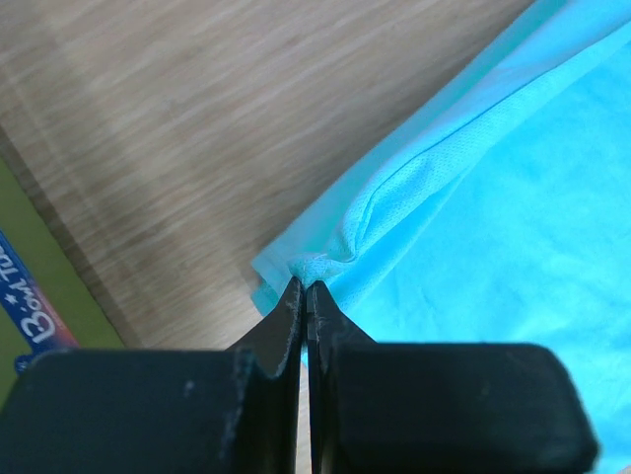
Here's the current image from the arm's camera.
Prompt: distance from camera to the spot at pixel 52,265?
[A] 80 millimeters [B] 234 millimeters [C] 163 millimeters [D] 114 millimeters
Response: B

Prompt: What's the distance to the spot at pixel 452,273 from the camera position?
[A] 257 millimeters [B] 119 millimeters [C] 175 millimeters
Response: A

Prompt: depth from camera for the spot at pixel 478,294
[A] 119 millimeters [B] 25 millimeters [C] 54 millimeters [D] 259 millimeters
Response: D

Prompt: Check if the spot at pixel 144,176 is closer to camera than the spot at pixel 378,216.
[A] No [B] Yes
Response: A

